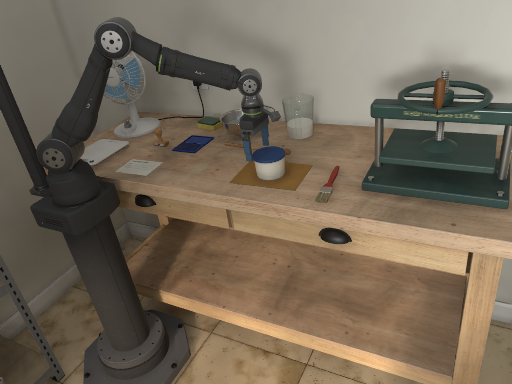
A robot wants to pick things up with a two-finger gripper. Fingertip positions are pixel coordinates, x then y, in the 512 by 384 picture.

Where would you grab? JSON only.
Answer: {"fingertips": [[318, 187], [337, 188]]}

